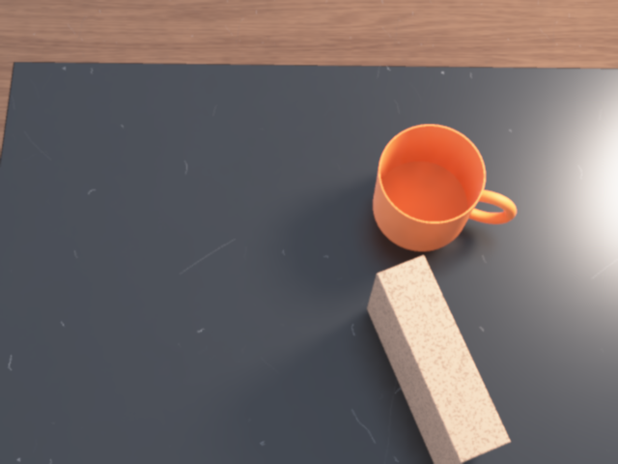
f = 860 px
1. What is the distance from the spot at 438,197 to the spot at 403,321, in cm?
19.0 cm
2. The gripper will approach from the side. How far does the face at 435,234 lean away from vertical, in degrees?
1 degree
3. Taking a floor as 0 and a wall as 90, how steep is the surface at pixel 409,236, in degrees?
89 degrees
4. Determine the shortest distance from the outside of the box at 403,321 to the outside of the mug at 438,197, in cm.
4.0 cm
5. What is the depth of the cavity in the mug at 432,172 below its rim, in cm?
7.6 cm
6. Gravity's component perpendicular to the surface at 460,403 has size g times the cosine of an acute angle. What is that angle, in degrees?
0 degrees
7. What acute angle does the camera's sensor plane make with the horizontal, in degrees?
19 degrees
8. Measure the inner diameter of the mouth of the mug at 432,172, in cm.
8.9 cm
